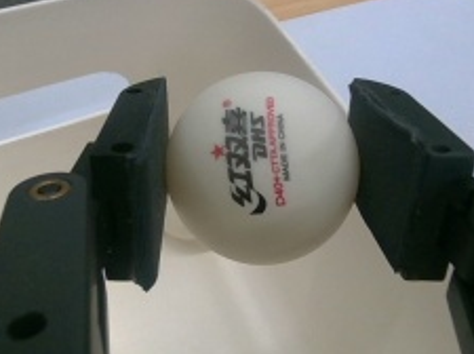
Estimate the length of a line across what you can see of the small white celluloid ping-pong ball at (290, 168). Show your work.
True span: about 4.3 cm
Edges: (169, 168), (357, 168)
Span in the image = 357 - 169 = 188 px
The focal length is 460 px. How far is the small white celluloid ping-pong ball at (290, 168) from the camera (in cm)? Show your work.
Depth = focal length * true span / span in the image = 460 * 4.3 / 188 = 10.5 cm
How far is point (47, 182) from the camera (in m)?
0.078
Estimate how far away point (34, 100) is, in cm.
31.9
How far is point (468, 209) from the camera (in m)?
0.080
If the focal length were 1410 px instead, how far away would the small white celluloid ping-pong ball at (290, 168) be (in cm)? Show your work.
Depth = focal length * true span / span in the image = 1410 * 4.3 / 188 = 32.2 cm
